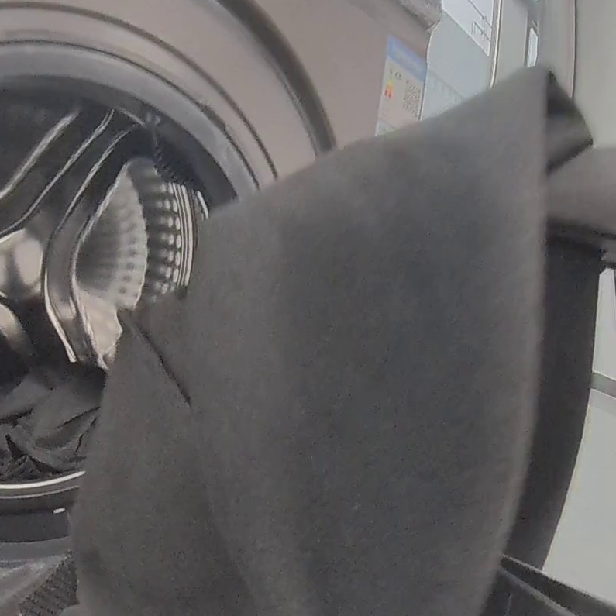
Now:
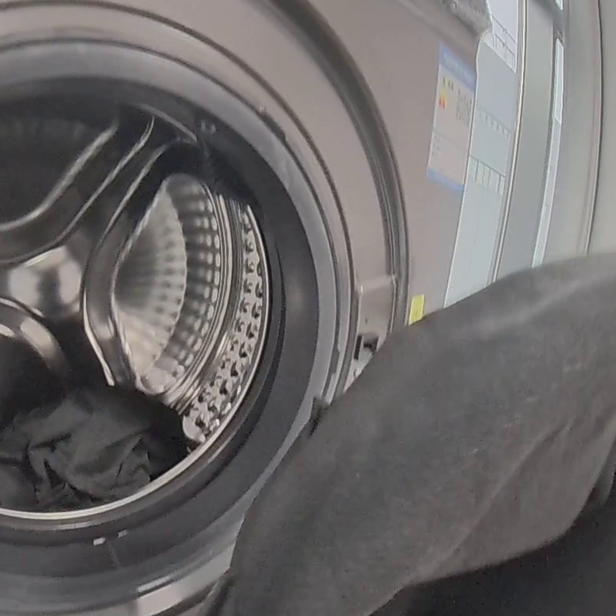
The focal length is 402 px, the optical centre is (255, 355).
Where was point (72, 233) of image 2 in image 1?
[33, 215]
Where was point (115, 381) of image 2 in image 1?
[77, 359]
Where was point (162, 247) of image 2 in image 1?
[124, 229]
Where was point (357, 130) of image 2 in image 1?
[300, 121]
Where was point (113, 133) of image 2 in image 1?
[74, 118]
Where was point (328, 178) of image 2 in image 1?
[271, 166]
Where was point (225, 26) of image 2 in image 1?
[170, 24]
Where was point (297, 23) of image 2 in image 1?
[241, 19]
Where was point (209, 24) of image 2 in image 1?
[155, 22]
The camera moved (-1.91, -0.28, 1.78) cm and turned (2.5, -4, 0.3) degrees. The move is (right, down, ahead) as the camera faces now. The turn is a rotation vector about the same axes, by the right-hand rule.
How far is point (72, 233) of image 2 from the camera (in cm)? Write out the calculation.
Same point in image 1: (33, 215)
Lens distortion: too large to triangulate
Depth ~ 40.9 cm
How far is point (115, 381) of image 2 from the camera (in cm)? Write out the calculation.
Same point in image 1: (77, 359)
Lens distortion: too large to triangulate
Depth ~ 49.1 cm
